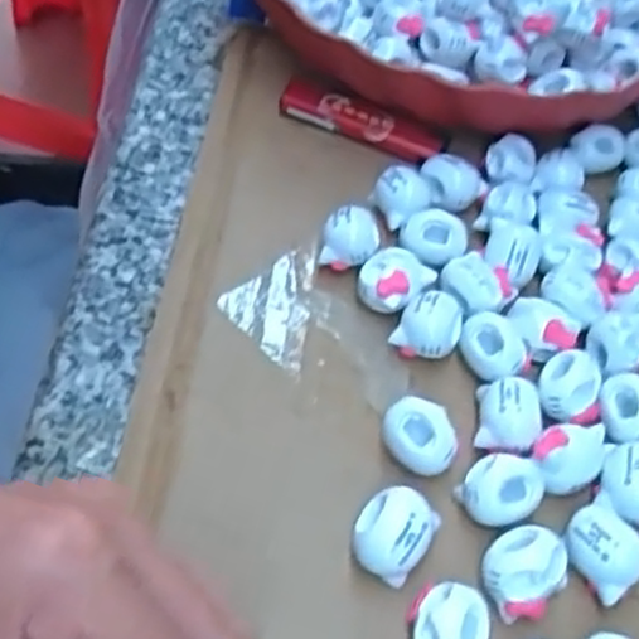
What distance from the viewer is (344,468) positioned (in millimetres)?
301

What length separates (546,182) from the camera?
0.368 meters

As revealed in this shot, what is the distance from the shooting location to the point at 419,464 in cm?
29.5

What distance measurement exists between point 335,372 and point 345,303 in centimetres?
2.9

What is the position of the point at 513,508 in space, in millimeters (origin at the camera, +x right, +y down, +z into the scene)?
(61, 58, 289)

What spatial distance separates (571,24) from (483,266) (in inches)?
4.62

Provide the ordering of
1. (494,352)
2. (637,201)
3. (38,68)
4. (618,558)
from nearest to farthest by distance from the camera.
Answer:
(618,558), (494,352), (637,201), (38,68)

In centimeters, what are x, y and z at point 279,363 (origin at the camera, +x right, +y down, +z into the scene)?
(-1.4, 1.5, 32.6)

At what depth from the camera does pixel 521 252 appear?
339 mm

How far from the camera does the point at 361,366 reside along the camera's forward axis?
32.6 cm

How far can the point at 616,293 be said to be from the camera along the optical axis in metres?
0.339

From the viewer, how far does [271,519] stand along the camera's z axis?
11.43 inches

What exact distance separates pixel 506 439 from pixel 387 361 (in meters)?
0.052

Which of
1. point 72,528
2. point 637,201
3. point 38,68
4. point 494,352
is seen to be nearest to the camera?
point 72,528

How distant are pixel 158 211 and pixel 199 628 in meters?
0.186

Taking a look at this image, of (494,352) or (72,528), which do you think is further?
(494,352)

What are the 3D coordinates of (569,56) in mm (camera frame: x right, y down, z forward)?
(110, -116, 380)

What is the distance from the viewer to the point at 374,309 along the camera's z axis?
0.332 metres

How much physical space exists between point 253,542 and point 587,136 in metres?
0.223

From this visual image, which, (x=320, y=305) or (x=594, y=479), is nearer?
(x=594, y=479)

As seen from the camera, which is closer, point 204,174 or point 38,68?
point 204,174

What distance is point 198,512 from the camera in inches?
11.47

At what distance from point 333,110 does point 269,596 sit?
0.202 meters
